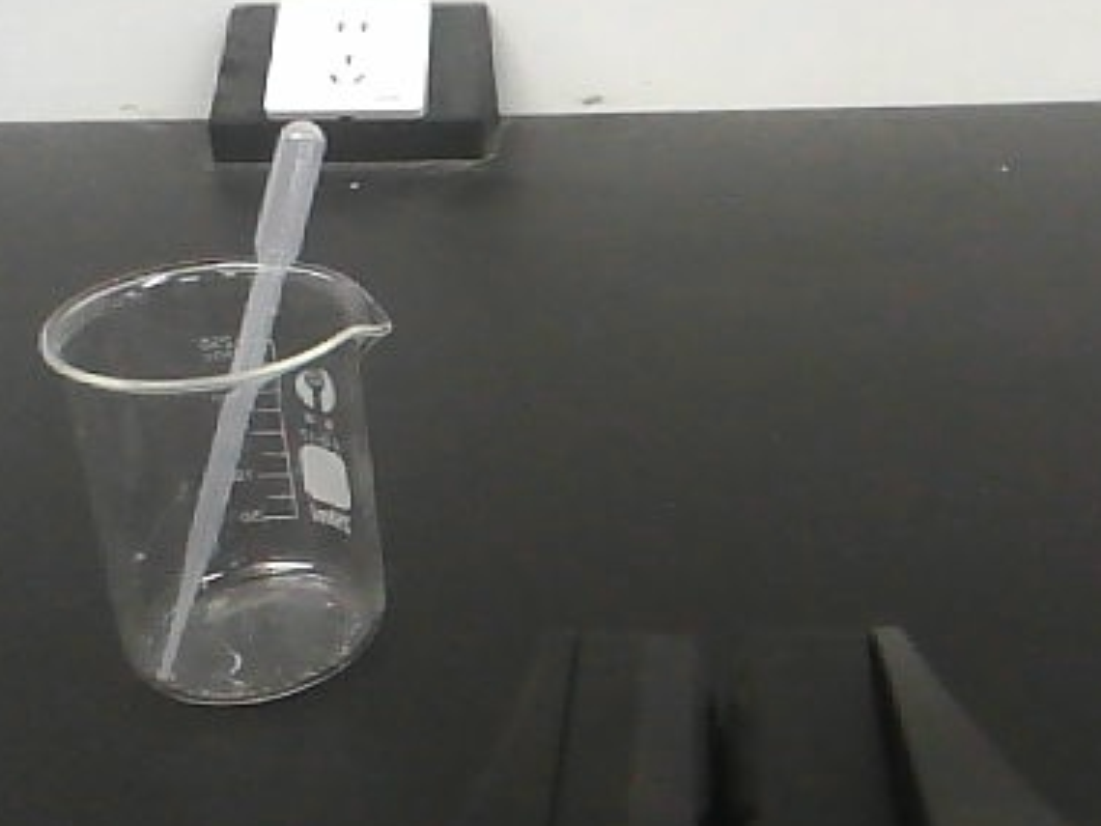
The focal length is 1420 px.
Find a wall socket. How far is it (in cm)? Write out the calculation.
Position in the image: (352, 56)
Opposite edges: (270, 57), (427, 57)
Span in the image = 427 - 270 = 157 px
Physical span: about 8.7 cm
Distance = focal length * physical span / span in the image = 1420 * 8.7 / 157 = 78.7 cm
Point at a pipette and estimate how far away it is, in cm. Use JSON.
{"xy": [239, 404], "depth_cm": 33.4}
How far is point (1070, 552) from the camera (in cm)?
43.2
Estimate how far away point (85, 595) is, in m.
0.415
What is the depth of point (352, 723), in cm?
36.3
